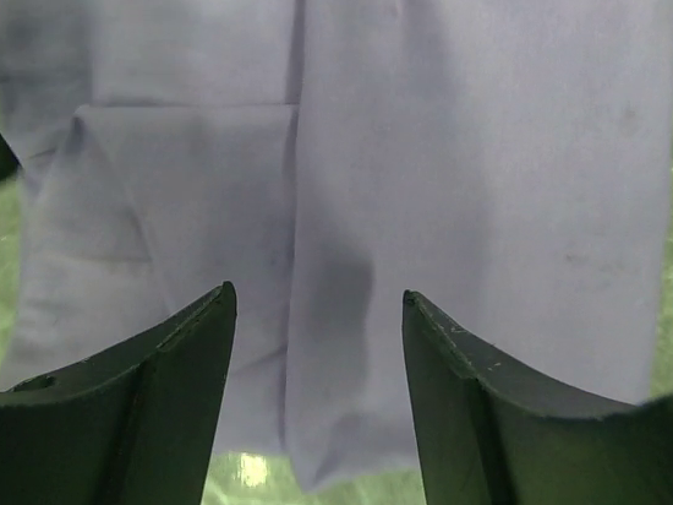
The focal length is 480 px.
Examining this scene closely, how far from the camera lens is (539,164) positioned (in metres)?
0.22

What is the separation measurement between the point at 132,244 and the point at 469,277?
0.504 ft

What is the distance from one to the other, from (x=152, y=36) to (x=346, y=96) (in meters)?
0.09

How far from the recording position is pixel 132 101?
204mm

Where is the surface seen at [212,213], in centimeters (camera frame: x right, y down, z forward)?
(-5.5, -1.7, 21.0)

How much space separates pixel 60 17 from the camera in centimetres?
20.0

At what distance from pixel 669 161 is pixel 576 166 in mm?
48

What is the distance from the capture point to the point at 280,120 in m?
0.21

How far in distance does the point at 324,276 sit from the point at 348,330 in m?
0.03

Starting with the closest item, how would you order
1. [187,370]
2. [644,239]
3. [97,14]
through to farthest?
[187,370] → [97,14] → [644,239]

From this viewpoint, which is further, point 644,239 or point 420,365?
point 644,239

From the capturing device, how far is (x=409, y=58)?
214 mm

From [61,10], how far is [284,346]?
17.3 cm

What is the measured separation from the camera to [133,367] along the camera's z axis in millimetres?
85

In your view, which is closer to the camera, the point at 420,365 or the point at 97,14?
the point at 420,365

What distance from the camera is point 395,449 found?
221 millimetres

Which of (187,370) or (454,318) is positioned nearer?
(187,370)

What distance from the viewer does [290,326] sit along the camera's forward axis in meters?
0.22

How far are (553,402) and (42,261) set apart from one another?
0.688 ft

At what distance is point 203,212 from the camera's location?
0.689ft

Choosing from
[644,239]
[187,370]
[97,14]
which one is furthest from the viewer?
[644,239]

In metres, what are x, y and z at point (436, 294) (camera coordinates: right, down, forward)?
(0.047, 0.020, 0.225)

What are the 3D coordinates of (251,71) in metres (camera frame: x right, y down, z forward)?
(-0.037, -0.079, 0.208)
